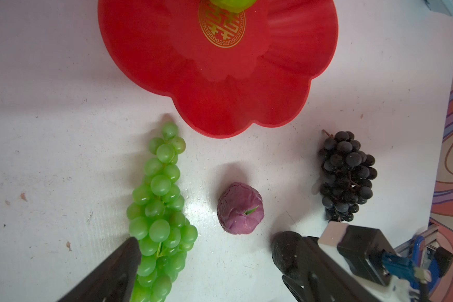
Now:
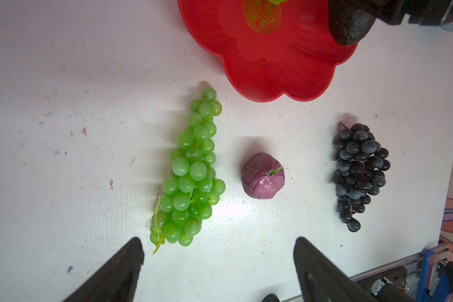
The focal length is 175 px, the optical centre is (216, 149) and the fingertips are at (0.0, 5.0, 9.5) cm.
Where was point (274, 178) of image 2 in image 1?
[251, 216]
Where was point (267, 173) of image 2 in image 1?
[242, 212]
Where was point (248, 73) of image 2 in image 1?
[212, 102]
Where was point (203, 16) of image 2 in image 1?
[148, 40]
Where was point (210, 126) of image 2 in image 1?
[171, 172]
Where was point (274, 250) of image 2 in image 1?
[263, 271]
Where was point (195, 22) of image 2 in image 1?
[136, 55]
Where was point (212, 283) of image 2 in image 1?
out of view
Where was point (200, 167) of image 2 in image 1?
[162, 226]
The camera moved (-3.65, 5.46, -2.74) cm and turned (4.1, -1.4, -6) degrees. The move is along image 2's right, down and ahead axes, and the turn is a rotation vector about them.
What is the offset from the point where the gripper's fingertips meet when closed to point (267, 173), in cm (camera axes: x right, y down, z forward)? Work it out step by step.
Match in image 1: (242, 212)
Lens distortion: small
Corrected for the turn = (242, 212) rotated by (-4.1, 1.4, 6) degrees = (240, 229)
Disparity in y = 229 - 173 = 56 px
Pixels from centre = 229 - 149 = 80 px
Depth = (focal length × move down - pixels from centre × move ahead) / disparity = (175 × 5.46 - 80 × (-2.74)) / 56 = (955.5 - (-219.2)) / 56 = 1174.7 / 56 = 21.0 cm
Right of the camera ≈ 6.1 cm
Down from the camera ≈ 2.7 cm
From the fingertips = (right, down, depth) - fingertips = (6.1, 2.7, 21.0) - (0.0, 5.0, 9.5) = (6.1, -2.3, 11.5) cm
Between the fingers? no
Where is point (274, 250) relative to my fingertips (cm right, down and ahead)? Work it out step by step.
Match in image 1: (263, 271)
Lens distortion: small
Corrected for the turn = (263, 271) rotated by (-4.1, 1.4, 6) degrees = (256, 296)
Disparity in y = 296 - 250 = 46 px
Pixels from centre = 296 - 149 = 147 px
Depth = (focal length × move down - pixels from centre × move ahead) / disparity = (175 × 5.46 - 147 × (-2.74)) / 46 = (955.5 - (-402.78)) / 46 = 1358.28 / 46 = 29.5 cm
Right of the camera ≈ 9.8 cm
Down from the camera ≈ 15.9 cm
From the fingertips = (right, down, depth) - fingertips = (9.8, 15.9, 29.5) - (0.0, 5.0, 9.5) = (9.8, 10.9, 20.0) cm
Between the fingers? no
